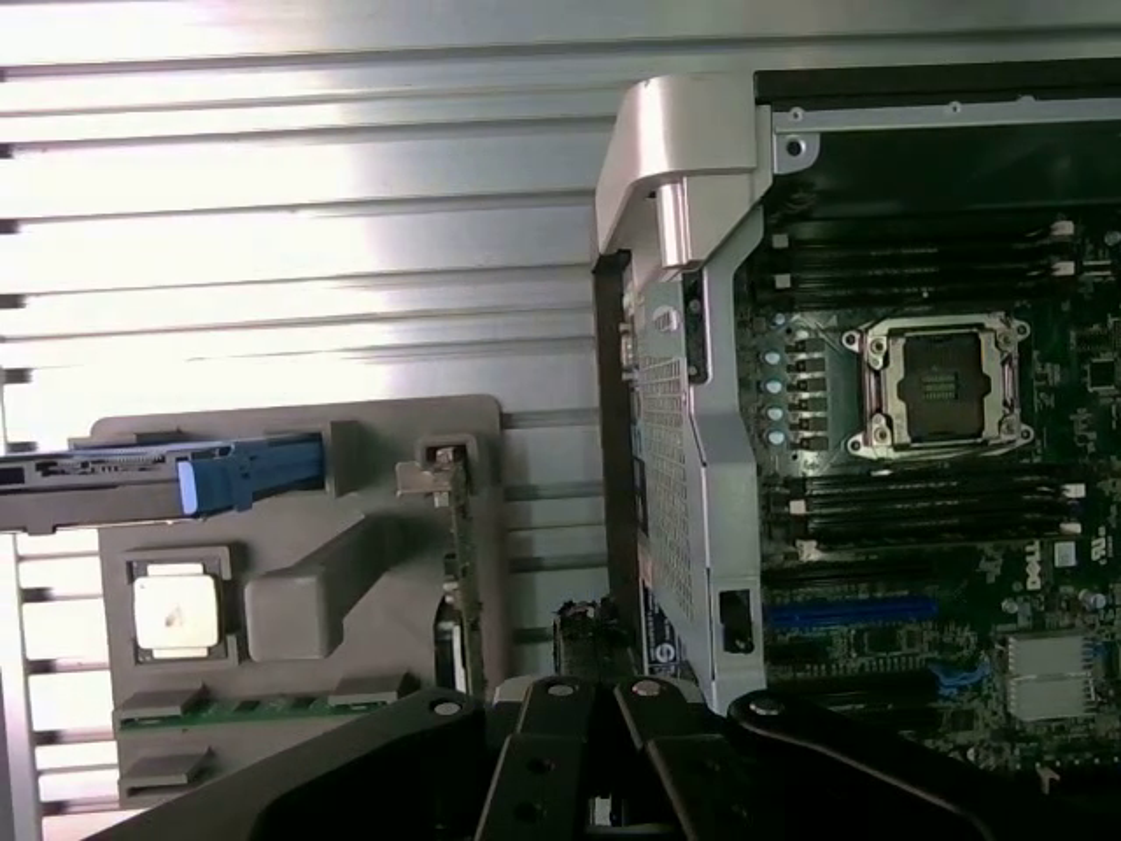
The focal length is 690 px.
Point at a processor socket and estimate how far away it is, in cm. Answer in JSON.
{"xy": [939, 375], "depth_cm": 36.0}
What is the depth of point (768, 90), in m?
0.206
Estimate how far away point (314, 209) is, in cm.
36.9
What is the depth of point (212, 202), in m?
0.368
